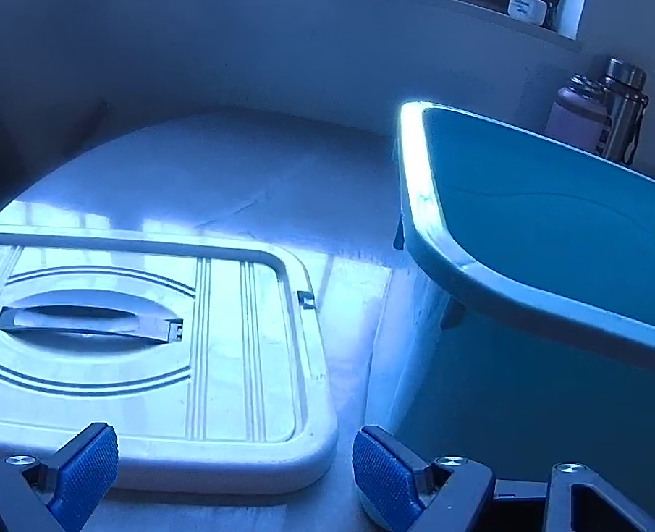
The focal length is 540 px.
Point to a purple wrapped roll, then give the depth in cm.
purple wrapped roll not visible
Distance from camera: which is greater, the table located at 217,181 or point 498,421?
table located at 217,181
